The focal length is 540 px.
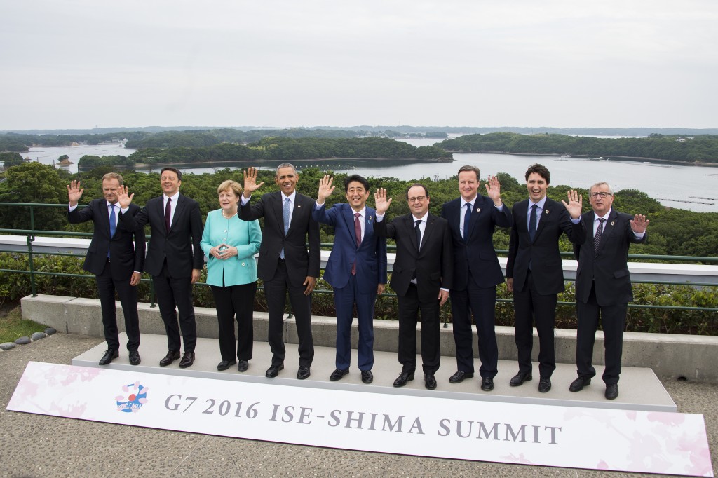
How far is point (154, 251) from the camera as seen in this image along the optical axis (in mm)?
5387

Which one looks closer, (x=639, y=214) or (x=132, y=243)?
(x=639, y=214)

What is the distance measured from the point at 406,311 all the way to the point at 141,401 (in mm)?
2549

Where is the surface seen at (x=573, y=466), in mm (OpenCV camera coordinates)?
(1594, 1693, 4055)

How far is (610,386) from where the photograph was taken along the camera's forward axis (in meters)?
4.83

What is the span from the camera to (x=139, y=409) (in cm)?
489

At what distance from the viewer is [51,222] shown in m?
35.7

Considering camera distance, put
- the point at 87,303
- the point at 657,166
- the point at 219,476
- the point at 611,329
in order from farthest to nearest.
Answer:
the point at 657,166 > the point at 87,303 > the point at 611,329 > the point at 219,476

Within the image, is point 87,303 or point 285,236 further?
point 87,303

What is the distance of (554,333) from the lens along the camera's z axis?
17.5 ft

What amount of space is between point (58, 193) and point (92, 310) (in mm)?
39420

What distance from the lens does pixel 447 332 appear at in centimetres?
583

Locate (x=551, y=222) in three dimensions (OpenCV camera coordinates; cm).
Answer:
(166, -14, 469)

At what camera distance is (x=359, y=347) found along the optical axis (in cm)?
521

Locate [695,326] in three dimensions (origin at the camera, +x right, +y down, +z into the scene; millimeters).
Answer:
(3650, 955, 5914)

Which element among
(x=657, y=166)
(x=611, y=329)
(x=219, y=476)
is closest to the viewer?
(x=219, y=476)

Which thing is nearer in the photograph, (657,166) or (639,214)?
(639,214)

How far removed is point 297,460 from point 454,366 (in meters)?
1.98

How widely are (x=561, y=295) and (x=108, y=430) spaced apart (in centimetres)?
485

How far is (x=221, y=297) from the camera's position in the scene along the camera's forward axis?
5.37m

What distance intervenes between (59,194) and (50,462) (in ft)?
138

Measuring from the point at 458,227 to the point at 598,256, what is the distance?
1.22m

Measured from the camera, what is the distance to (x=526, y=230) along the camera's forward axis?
4.79m
